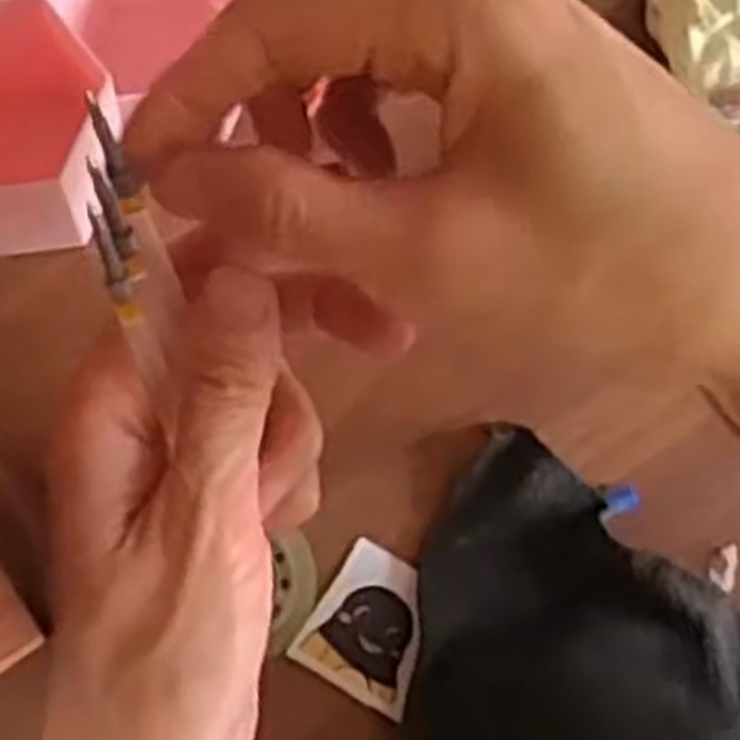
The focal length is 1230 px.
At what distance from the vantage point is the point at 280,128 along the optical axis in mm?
267

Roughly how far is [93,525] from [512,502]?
0.156 metres

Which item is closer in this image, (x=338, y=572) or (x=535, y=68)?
(x=535, y=68)

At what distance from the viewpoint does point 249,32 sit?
0.230 metres

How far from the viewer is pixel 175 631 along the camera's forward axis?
25.0cm

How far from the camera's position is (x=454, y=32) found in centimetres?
21.6

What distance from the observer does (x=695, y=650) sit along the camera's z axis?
0.378 m

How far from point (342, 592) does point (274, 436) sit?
111 millimetres

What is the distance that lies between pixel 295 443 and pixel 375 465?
10.1cm

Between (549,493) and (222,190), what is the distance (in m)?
0.181

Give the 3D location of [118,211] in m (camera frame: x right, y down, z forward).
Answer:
(-0.051, -0.032, 0.244)

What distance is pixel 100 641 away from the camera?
25.2cm

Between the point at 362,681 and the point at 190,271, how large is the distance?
15.8 cm

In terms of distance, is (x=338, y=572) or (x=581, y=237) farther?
(x=338, y=572)

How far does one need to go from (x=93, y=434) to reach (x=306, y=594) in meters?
0.124

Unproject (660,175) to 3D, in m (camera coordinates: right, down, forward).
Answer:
(0.049, -0.034, 0.217)

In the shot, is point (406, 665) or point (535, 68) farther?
point (406, 665)

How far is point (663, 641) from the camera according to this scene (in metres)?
0.376

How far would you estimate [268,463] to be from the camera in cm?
28.4

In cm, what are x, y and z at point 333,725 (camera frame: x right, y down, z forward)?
(-1.2, 10.7, 39.0)

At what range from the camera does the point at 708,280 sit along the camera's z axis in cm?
22.0
